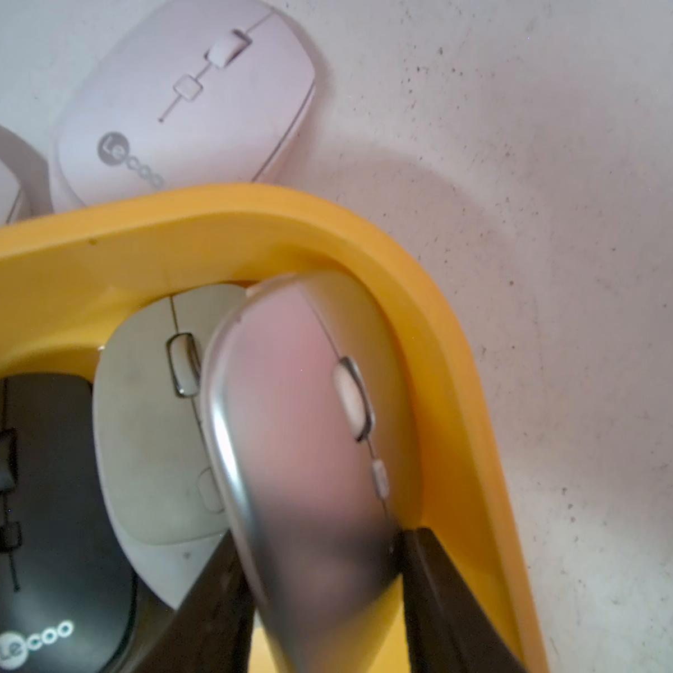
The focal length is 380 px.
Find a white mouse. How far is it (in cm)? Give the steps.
Position in the image: (187, 110)
Opposite edges: (65, 114), (314, 75)
Span in pixels = sqrt((314 - 65)**2 + (114 - 75)**2) = 252 px
Actual span ~ 8.4 cm
Depth = focal length * actual span / span in pixels = 380 * 8.4 / 252 = 12.7 cm
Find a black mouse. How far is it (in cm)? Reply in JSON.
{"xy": [30, 573], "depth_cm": 10.3}
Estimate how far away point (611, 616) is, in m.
0.155
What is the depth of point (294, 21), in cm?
14.3
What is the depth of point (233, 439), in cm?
6.9
